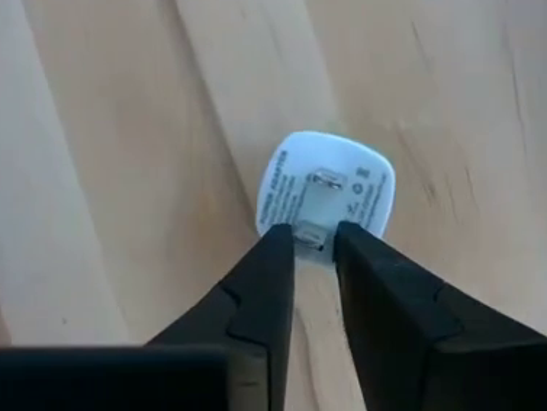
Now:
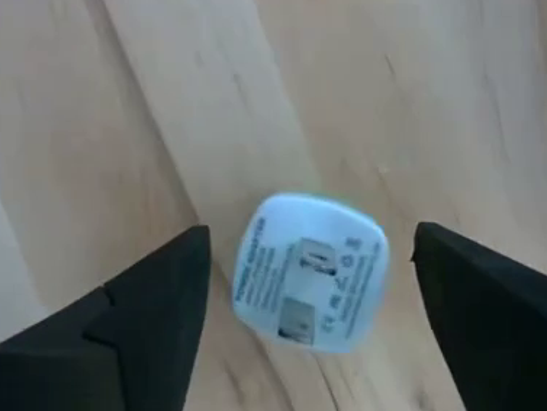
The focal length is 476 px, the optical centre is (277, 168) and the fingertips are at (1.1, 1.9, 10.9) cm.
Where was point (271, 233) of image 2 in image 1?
[292, 164]
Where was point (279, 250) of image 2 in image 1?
[299, 178]
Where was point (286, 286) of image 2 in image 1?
[304, 210]
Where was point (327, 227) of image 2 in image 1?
[341, 159]
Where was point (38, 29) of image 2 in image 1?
out of view
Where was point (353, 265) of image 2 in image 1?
[363, 192]
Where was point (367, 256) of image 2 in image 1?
[375, 185]
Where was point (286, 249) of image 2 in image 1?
[305, 177]
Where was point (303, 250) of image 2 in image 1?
[320, 178]
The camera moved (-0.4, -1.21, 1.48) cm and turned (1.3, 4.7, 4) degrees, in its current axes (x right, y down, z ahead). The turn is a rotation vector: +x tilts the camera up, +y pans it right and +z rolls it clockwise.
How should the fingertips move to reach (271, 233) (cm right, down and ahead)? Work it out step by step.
Same point in image 1: (292, 164)
Lens distortion: small
Corrected for the turn = (292, 164) rotated by (-1.3, -4.7, -4) degrees = (253, 175)
Parallax in y = 175 - 233 = -58 px
Pixels from centre = 175 - 168 = 7 px
Depth = (focal length × move down - pixels from centre × move ahead) / parallax = (476 × (-1.21) - 7 × 1.48) / (-58) = (-575.96 - 10.36) / (-58) = -586.32 / (-58) = 10.1 cm
Right of the camera = (x - centre x) × depth / focal length = (271 - 277) × 10.1 / 476 = -0.1 cm
Down from the camera = (y - centre y) × depth / focal length = (233 - 168) × 10.1 / 476 = 1.4 cm
Offset = (right, down, depth) - fingertips = (-0.1, 1.4, 10.1) - (1.1, 1.9, 10.9) = (-1.2, -0.5, -0.8) cm
If I closed now, would that point be between the fingertips? yes
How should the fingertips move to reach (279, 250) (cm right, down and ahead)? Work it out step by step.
Same point in image 1: (299, 178)
Lens distortion: small
Corrected for the turn = (299, 178) rotated by (-1.3, -4.7, -4) degrees = (261, 189)
Parallax in y = 189 - 250 = -61 px
Pixels from centre = 189 - 168 = 21 px
Depth = (focal length × move down - pixels from centre × move ahead) / parallax = (476 × (-1.21) - 21 × 1.48) / (-61) = (-575.96 - 31.08) / (-61) = -607.04 / (-61) = 10.0 cm
Right of the camera = (x - centre x) × depth / focal length = (279 - 277) × 10.0 / 476 = 0.0 cm
Down from the camera = (y - centre y) × depth / focal length = (250 - 168) × 10.0 / 476 = 1.7 cm
Offset = (right, down, depth) - fingertips = (0.0, 1.7, 10.0) - (1.1, 1.9, 10.9) = (-1.1, -0.2, -0.9) cm
If I closed now, would that point be between the fingertips? yes
